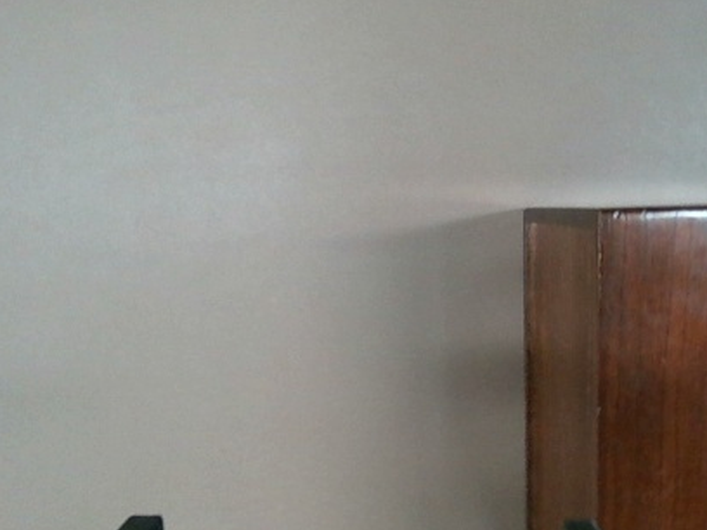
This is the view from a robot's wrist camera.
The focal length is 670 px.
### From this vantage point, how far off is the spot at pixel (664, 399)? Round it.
14 inches

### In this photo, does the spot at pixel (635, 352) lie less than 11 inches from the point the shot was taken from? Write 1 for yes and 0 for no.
0

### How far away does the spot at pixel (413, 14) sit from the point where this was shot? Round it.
22 inches

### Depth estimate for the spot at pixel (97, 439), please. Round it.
24 inches

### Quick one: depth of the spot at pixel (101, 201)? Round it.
23 inches

